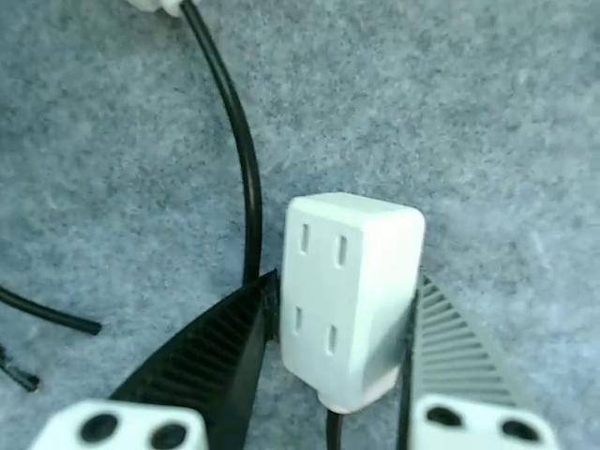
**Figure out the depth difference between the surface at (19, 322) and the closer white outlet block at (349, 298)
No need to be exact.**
2 cm

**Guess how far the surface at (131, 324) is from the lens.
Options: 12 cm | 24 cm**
12 cm

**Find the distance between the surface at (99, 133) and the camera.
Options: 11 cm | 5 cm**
11 cm

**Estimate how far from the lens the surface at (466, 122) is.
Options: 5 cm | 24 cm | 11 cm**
11 cm

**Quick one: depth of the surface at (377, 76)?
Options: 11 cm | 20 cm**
11 cm

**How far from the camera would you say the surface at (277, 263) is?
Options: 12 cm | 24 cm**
12 cm

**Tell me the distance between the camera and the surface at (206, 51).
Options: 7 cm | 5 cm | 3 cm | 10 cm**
10 cm

